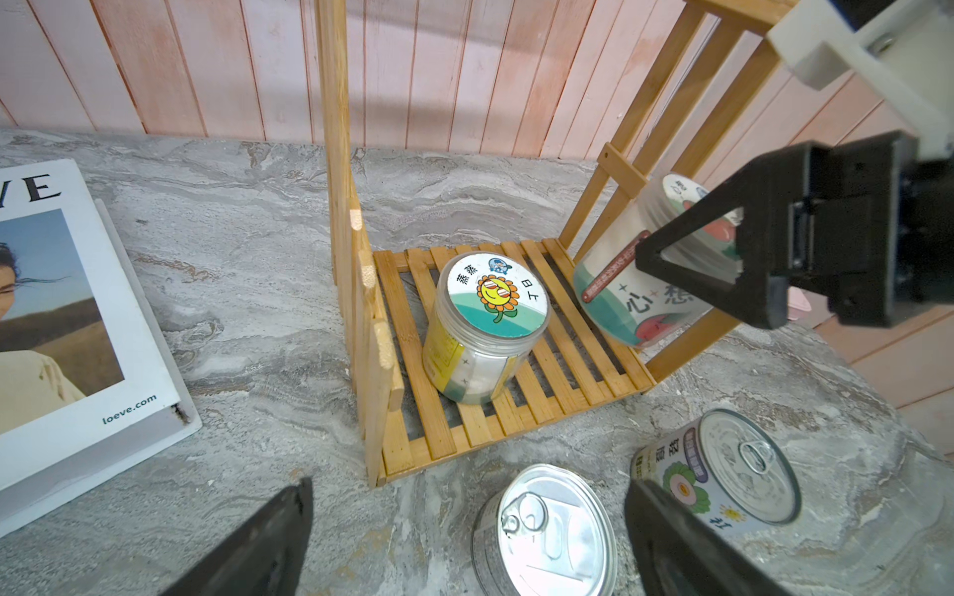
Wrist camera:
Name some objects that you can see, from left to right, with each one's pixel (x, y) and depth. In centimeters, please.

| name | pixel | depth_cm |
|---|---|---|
| wooden shelf rack | [405, 429] | 24.9 |
| silver tin can | [548, 532] | 19.8 |
| silver tin can | [721, 465] | 22.9 |

